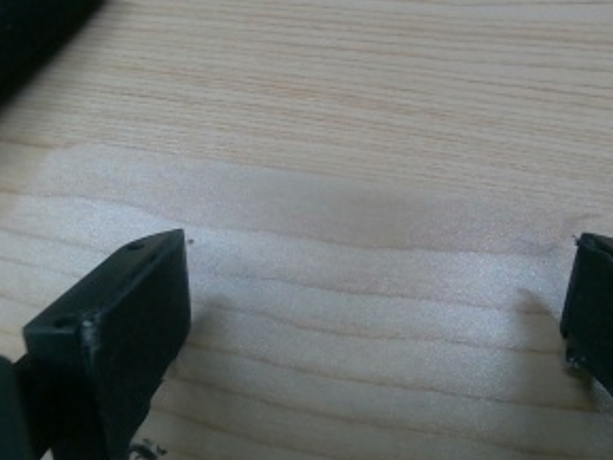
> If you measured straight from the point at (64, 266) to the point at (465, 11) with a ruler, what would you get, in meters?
0.140
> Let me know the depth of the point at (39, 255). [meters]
0.113
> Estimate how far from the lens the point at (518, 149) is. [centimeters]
12.2
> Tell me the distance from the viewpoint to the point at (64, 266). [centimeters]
11.1
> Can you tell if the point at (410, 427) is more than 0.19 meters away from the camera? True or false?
False.
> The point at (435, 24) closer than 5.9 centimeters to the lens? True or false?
False.
